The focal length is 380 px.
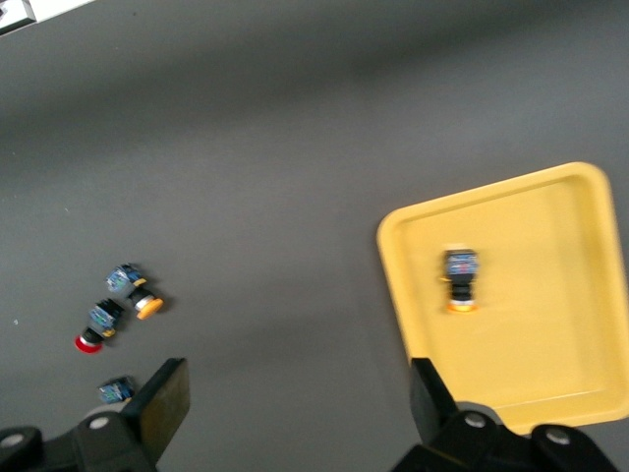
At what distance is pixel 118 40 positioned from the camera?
504mm

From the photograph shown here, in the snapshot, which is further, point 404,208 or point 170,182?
point 170,182

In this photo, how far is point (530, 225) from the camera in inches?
18.57

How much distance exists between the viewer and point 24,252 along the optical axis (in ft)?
1.93

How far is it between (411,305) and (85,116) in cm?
52.1

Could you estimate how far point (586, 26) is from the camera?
0.42 meters

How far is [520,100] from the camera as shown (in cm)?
44.8

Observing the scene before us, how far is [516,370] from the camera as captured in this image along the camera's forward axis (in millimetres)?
511

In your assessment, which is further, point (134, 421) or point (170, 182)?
point (170, 182)

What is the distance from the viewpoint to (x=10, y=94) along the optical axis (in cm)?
54.0

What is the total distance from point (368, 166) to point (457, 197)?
0.12 meters

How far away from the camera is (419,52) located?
0.45 meters

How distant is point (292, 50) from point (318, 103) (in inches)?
2.88

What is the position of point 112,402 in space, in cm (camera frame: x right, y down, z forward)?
(-31.8, 25.6, 58.4)

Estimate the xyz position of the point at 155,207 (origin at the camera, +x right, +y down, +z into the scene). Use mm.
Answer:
(-231, -42, 542)

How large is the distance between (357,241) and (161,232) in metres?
0.28

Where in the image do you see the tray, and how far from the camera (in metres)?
[549, 344], 0.498 metres

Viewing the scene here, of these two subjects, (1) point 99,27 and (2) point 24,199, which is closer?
(1) point 99,27
